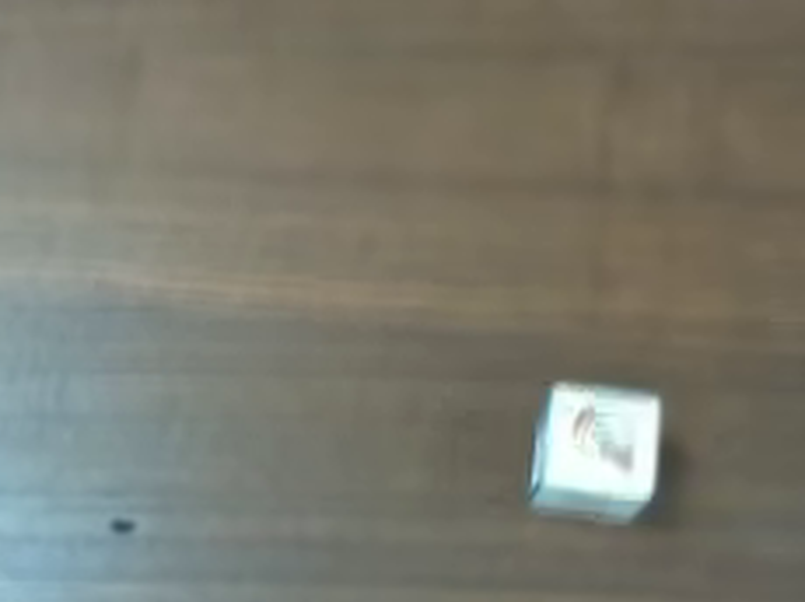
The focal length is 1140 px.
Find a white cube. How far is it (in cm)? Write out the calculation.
Location: (600, 435)
Edge pixels: (535, 444), (660, 461)
Apparent size = sqrt((660 - 535)**2 + (461 - 444)**2) = 126 px
Physical size ~ 3.5 cm
Depth = focal length * physical size / apparent size = 1140 * 3.5 / 126 = 31.7 cm
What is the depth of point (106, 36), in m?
0.409
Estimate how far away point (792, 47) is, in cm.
38.7
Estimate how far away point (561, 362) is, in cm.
35.7
